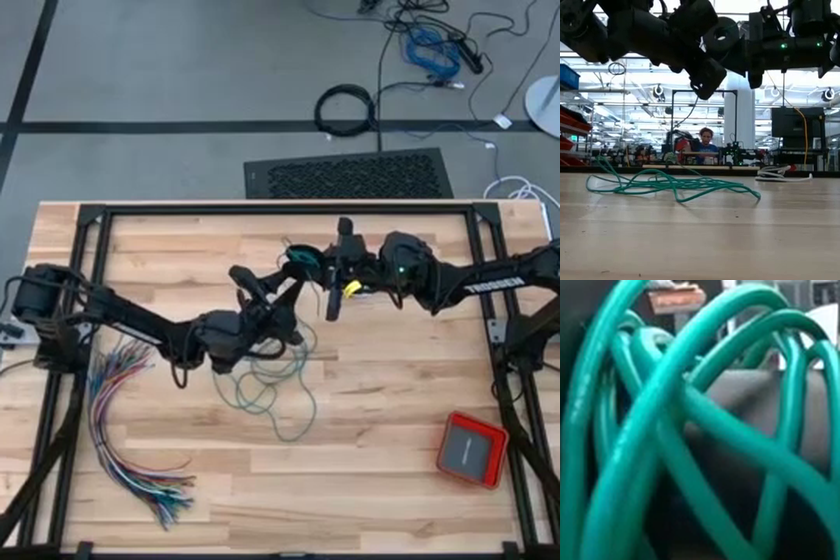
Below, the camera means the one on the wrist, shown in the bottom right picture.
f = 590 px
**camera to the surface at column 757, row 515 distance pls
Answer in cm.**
8.5 cm.

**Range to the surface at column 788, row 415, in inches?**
3.3 in.

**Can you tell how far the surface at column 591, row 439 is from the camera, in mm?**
90 mm.

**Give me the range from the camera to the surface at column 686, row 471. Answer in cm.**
8.2 cm.

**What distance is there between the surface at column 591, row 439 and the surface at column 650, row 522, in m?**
0.015 m.

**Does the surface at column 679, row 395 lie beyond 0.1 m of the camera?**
No.

